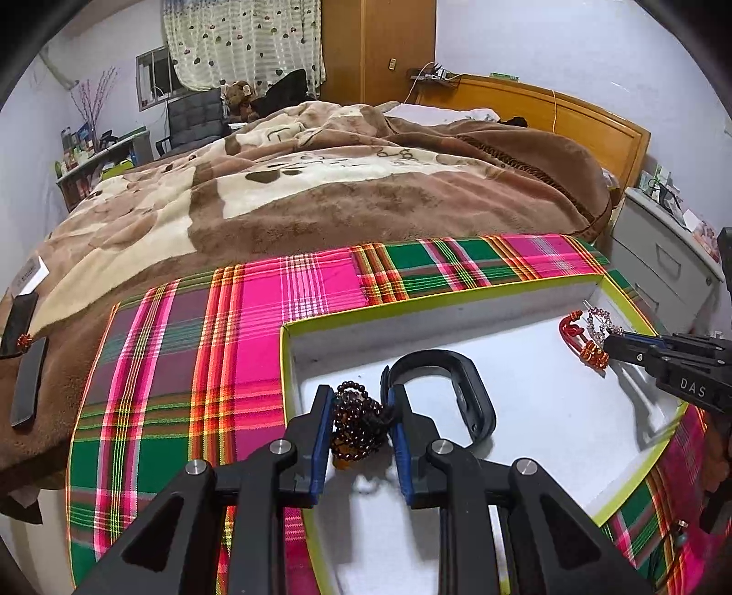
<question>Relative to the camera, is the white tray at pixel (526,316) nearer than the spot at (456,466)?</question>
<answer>Nope.</answer>
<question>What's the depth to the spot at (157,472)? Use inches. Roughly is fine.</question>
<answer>Its depth is about 4 in.</answer>
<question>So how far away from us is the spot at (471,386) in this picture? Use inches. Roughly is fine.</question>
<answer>I'd estimate 5 in.</answer>
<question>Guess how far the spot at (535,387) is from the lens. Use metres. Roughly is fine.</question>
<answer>I'd estimate 0.15 m.</answer>
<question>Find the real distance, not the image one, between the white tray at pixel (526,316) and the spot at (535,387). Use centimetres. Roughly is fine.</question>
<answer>Straight line: 6 cm.</answer>
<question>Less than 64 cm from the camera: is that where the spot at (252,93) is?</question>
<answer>Nope.</answer>
